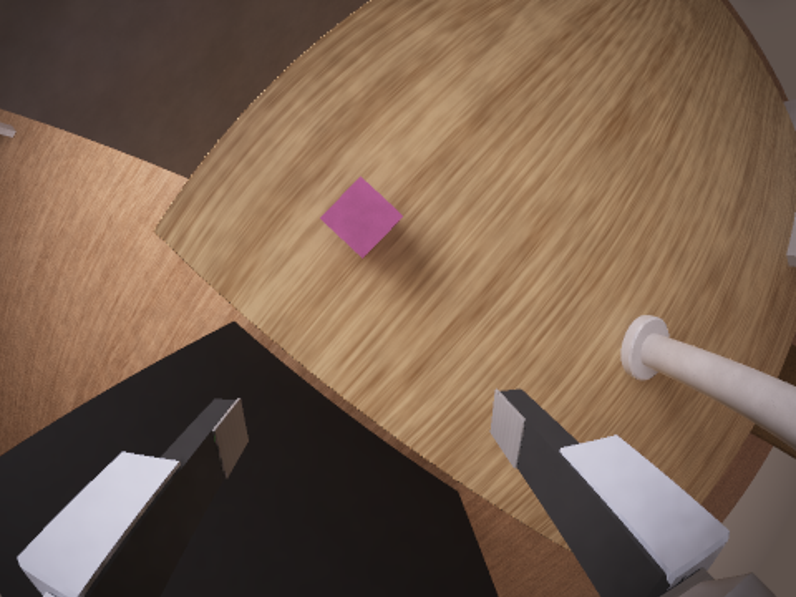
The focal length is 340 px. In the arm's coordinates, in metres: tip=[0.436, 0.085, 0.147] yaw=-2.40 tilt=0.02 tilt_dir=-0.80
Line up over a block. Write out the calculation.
Block: at (362, 218)
Spot straight below the gripper: (365, 308)
Offset right in the picture: about -0.001 m
Offset up in the picture: about 0.086 m
Picture right, in the arm's axes = (cos(yaw), sin(yaw)) = (cos(-2.40), sin(-2.40)) = (-0.737, -0.675)
Picture up, in the arm's axes = (-sin(yaw), cos(yaw)) = (0.675, -0.737)
Move = offset right * picture right + offset up * picture up = -0.001 * (-0.737, -0.675) + 0.086 * (0.675, -0.737) = (0.059, -0.063) m
Goal = tip + move = (0.436, 0.085) + (0.059, -0.063) = (0.495, 0.022) m
Length of the move = sqrt(0.059^2 + (-0.063)^2) = 0.086 m
Lined up before moving (within 0.02 m)? 0.086 >= 0.02, so no
